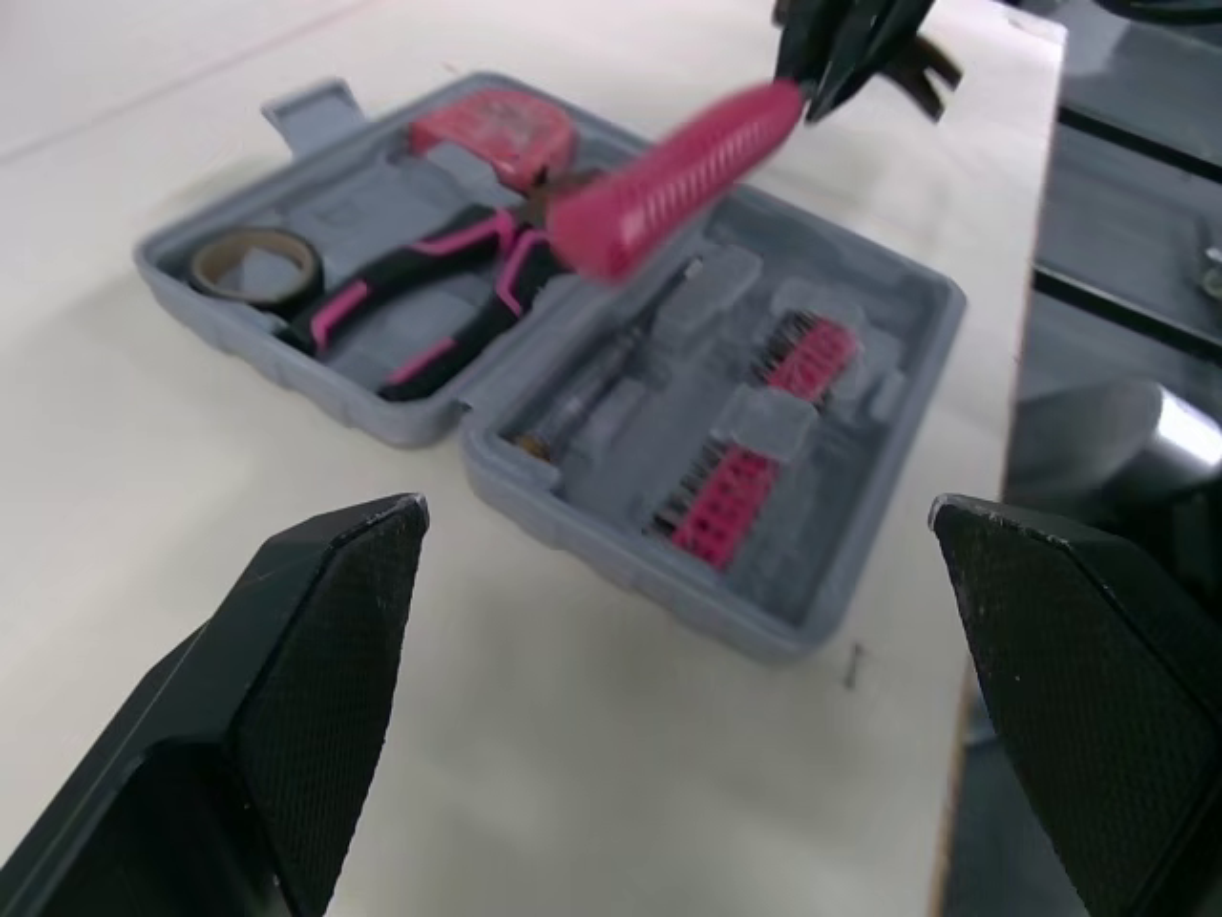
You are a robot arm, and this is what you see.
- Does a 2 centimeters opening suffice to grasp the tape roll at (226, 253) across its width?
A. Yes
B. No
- B
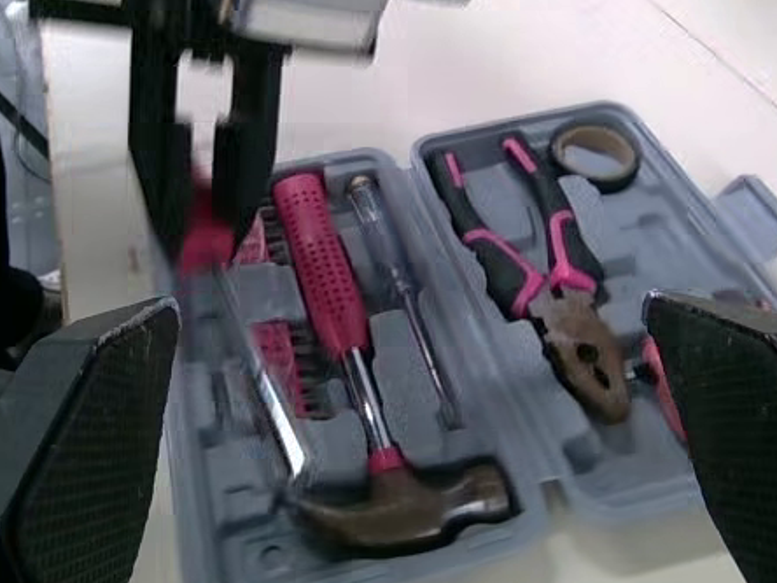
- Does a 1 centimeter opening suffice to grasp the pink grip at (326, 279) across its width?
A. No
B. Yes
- A
